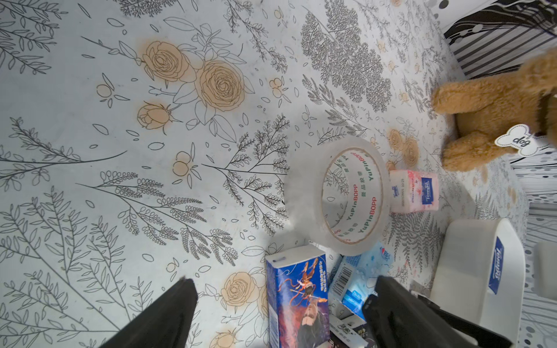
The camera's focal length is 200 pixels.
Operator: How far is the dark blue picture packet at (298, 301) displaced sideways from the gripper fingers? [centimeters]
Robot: That's 1.3 cm right.
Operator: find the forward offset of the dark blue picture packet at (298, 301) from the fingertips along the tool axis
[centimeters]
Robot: The dark blue picture packet at (298, 301): 3.6 cm.
